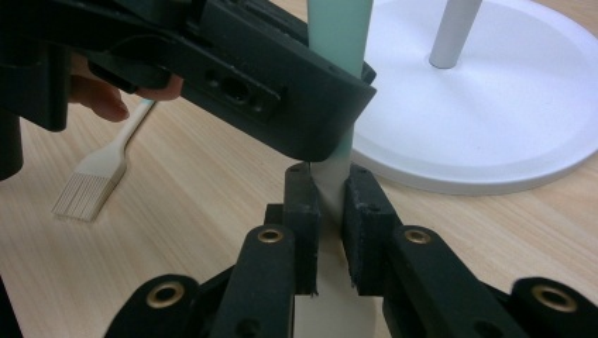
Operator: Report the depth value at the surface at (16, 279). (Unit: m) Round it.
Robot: 0.17
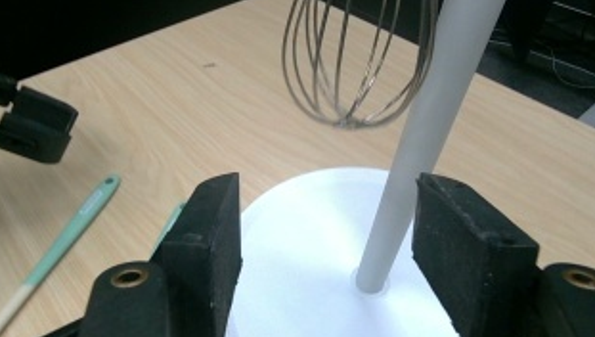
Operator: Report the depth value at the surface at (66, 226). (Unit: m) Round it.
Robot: 0.30
